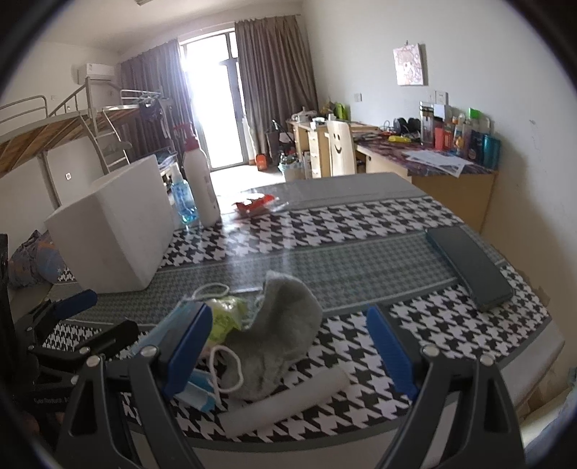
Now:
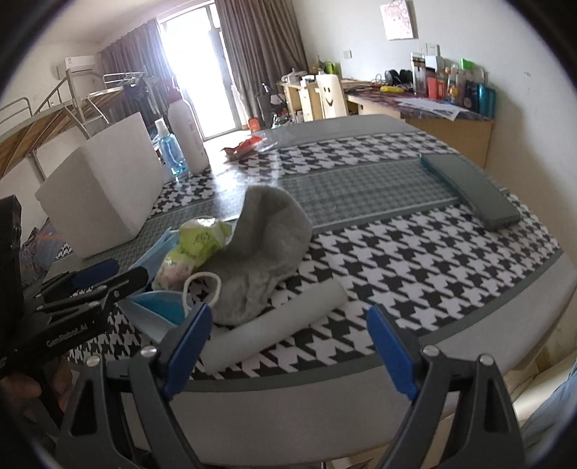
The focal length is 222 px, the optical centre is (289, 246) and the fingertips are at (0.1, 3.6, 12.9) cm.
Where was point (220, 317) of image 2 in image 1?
[240, 393]
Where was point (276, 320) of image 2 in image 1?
[288, 399]
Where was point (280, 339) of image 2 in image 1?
[291, 414]
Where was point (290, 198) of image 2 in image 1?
[306, 290]
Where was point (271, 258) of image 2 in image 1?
[285, 343]
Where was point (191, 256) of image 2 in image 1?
[213, 339]
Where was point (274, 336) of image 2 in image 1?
[286, 411]
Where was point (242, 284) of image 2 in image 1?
[259, 366]
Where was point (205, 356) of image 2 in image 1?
[225, 424]
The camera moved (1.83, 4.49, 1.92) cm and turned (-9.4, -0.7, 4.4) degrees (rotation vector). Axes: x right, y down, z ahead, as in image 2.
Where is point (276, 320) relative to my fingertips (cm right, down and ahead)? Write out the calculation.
Match in image 1: (288, 399)
Lens distortion: too large to triangulate
Estimated depth ≈ 13.7 cm
Right of the camera ≈ -0.8 cm
Down from the camera ≈ 4.8 cm
Offset = (right, down, depth) - fingertips = (-0.8, 4.8, 13.7) - (0.1, 3.6, 12.9) = (-0.9, 1.2, 0.8) cm
Would the fingertips close on that exact spot? maybe
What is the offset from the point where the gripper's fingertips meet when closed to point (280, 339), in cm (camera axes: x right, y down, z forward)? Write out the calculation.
Match in image 1: (291, 414)
Lens distortion: too large to triangulate
Estimated depth ≈ 13.2 cm
Right of the camera ≈ -0.5 cm
Down from the camera ≈ 5.9 cm
Offset = (right, down, depth) - fingertips = (-0.5, 5.9, 13.2) - (0.1, 3.6, 12.9) = (-0.6, 2.3, 0.3) cm
Would the fingertips close on that exact spot? no
